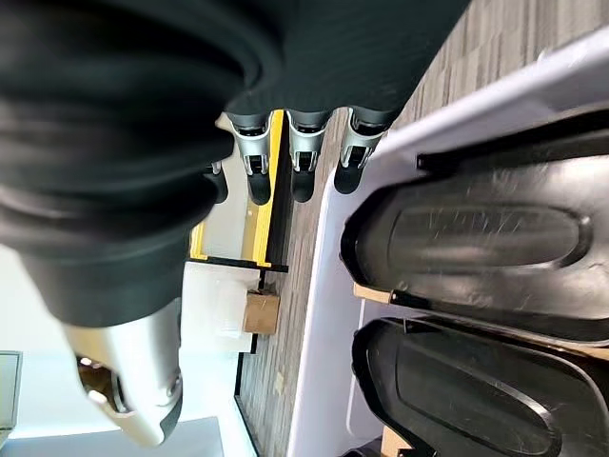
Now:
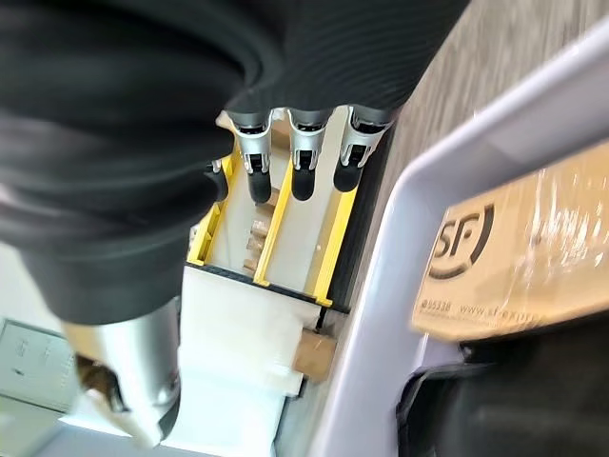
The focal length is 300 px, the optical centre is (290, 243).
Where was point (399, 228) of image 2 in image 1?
[342, 229]
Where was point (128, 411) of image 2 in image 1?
on the gripper
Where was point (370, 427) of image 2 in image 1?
[339, 382]
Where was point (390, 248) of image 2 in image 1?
[337, 246]
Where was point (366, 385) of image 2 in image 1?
[332, 353]
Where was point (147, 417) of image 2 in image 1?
on the gripper
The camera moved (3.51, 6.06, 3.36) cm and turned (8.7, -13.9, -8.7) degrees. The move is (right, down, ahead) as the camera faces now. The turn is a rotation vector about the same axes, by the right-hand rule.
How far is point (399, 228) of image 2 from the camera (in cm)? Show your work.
Match in image 1: (342, 229)
Lens distortion: small
Corrected for the turn = (342, 229) rotated by (-8.7, 13.9, 8.7) degrees = (420, 290)
Disparity in y = 290 - 228 = 62 px
Pixels from centre = 290 - 243 = 47 px
Depth = (focal length * move down - pixels from centre * move ahead) / disparity = (300 * 6.06 - 47 * 3.36) / 62 = (1818 - 157.92) / 62 = 1660.08 / 62 = 26.8 cm
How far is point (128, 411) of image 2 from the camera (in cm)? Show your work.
Match in image 1: it moves with the camera, so can't triangulate
Estimated depth: about 7.8 cm
